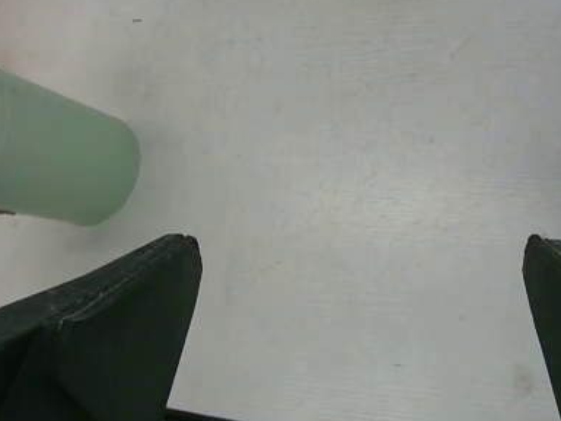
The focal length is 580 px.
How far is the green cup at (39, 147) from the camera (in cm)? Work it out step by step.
Actual size ≈ 9.8 cm
Edge pixels: (12, 211), (61, 96)
Size in the image = √((61 − 12)² + (211 − 96)²) = 125 px
Depth = focal length × actual size / size in the image = 580 × 9.8 / 125 = 45.5 cm
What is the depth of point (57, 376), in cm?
8.4
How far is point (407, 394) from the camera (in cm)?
39.9
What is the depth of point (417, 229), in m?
0.42
